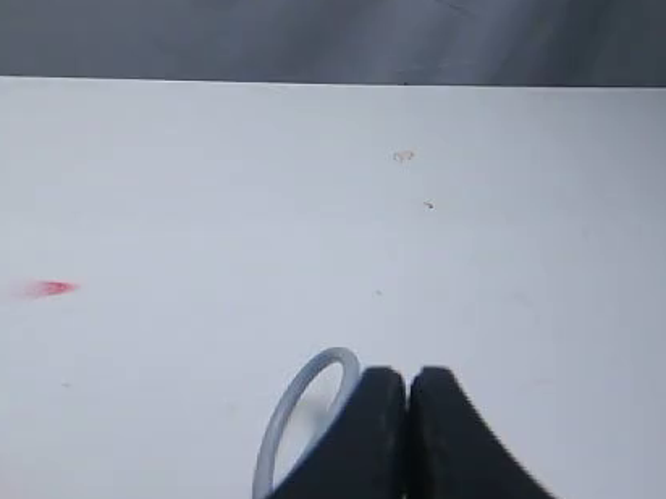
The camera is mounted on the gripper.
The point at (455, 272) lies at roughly 0.475 m from the camera.
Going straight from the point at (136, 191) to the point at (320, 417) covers 0.240 m.
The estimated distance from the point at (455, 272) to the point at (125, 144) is 0.276 m.
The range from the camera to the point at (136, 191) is 0.547 m.
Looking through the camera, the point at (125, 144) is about 0.604 m away.
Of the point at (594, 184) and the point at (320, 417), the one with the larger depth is the point at (594, 184).
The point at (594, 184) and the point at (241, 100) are 0.295 m apart.
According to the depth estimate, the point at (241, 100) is 0.671 m from the camera.
